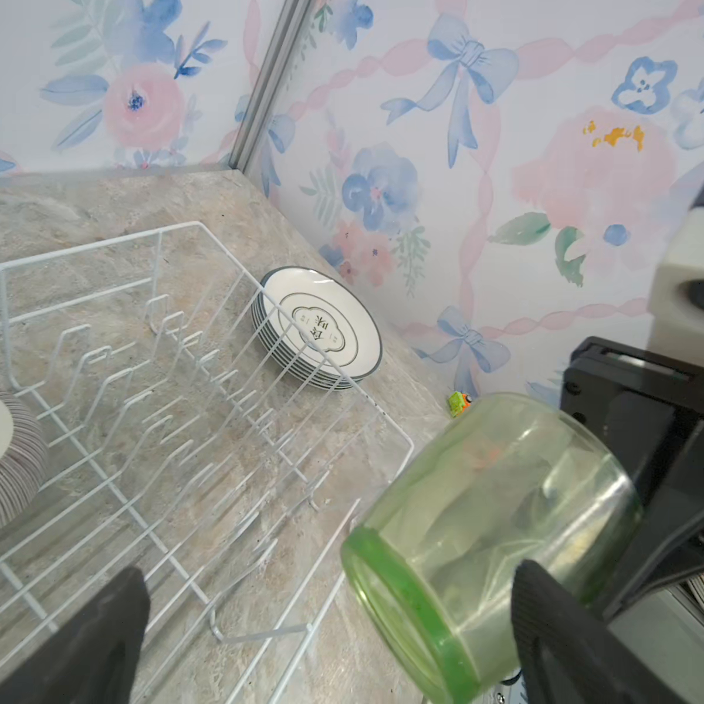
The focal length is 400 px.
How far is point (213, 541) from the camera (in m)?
0.366
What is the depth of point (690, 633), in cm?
66.4
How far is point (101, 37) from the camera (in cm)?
48.6
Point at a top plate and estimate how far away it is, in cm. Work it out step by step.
Position in the image: (314, 297)
Endpoints: (264, 277), (377, 366)
Apparent size = √((377 - 264)² + (366 - 277)²) = 144 px
Physical size ≈ 20.2 cm
Depth = focal length × physical size / apparent size = 400 × 20.2 / 144 = 56.1 cm
